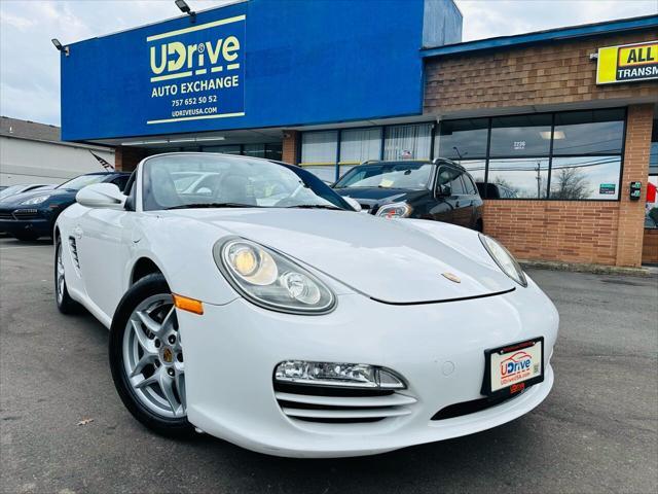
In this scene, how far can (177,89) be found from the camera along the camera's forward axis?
44.1 ft

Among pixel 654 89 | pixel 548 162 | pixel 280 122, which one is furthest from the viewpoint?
pixel 280 122

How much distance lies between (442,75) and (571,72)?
2.36 metres

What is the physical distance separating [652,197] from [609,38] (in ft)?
10.4

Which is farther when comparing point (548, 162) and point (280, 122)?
point (280, 122)

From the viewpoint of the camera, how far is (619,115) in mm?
8828

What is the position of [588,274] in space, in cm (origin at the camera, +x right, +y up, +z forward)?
(458, -48, 816)

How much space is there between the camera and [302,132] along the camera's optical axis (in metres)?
12.3

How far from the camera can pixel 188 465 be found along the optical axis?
5.90ft

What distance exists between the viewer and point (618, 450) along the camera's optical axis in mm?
2012

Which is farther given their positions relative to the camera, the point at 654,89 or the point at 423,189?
the point at 654,89

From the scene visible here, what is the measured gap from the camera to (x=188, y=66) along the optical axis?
13.2 meters

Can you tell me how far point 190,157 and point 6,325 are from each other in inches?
83.8

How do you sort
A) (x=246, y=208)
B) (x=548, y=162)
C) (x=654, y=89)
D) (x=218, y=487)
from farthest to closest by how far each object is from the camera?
(x=548, y=162) → (x=654, y=89) → (x=246, y=208) → (x=218, y=487)

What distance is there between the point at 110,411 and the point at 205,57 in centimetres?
1249

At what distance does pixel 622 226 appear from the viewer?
866 cm

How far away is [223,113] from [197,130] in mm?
1124

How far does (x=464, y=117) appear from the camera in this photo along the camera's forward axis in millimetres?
10094

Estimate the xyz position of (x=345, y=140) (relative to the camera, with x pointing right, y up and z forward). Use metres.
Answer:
(0.43, 2.69, 11.67)

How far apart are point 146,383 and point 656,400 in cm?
269

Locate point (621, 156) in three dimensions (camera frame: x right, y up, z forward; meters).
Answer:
(5.55, 1.71, 8.77)

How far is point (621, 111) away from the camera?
880cm

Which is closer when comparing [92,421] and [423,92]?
[92,421]
